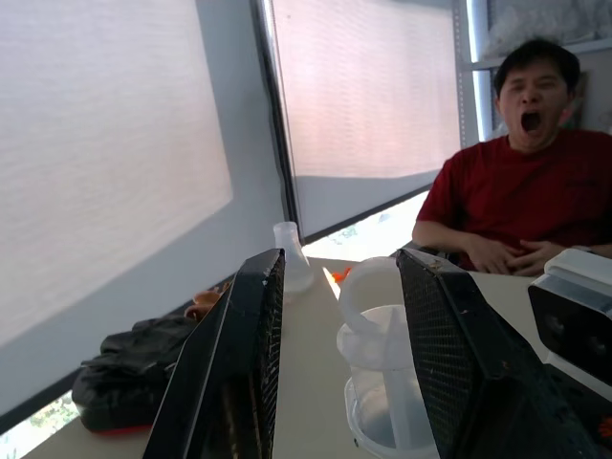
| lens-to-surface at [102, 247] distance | 76.0 cm |
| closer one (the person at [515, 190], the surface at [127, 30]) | the surface at [127, 30] |
